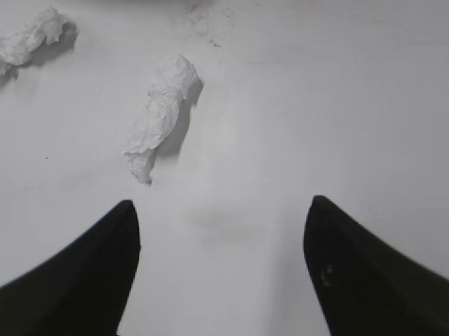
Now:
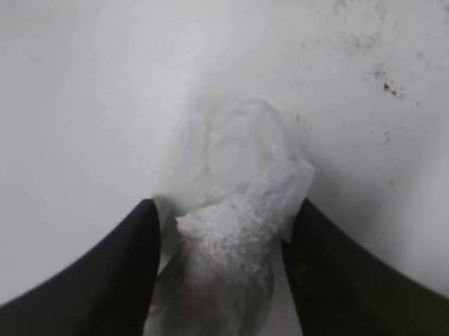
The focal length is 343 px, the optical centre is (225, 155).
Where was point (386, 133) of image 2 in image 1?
[227, 62]
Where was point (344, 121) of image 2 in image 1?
[212, 62]
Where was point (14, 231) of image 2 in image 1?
[97, 130]
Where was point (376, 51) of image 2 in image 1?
[217, 37]
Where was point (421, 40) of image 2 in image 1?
[232, 30]
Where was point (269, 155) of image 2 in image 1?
[182, 72]
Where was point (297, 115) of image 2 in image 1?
[194, 63]
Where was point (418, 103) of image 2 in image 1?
[236, 50]
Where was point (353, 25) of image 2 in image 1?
[208, 31]
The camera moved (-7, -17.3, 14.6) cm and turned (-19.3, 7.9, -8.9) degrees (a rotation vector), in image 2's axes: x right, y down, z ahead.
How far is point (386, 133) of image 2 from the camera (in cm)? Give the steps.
Same point in image 1: (227, 62)
Lens distortion: small
Without the rotation = (227, 62) rotated by (19.3, -7.9, 8.9) degrees = (203, -84)
Disparity in y = -84 - 133 = -217 px
Pixels from centre = -84 - 155 = -239 px
Depth = (focal length × move down - pixels from centre × move ahead) / disparity = (343 × (-17.3) - (-239) × 14.6) / (-217) = (-5933.9 - (-3489.4)) / (-217) = -2444.5 / (-217) = 11.3 cm
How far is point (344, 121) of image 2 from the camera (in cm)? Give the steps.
Same point in image 1: (212, 62)
Lens distortion: small
Without the rotation = (212, 62) rotated by (19.3, -7.9, 8.9) degrees = (185, -88)
Disparity in y = -88 - 121 = -209 px
Pixels from centre = -88 - 155 = -243 px
Depth = (focal length × move down - pixels from centre × move ahead) / disparity = (343 × (-17.3) - (-243) × 14.6) / (-209) = (-5933.9 - (-3547.8)) / (-209) = -2386.1 / (-209) = 11.4 cm
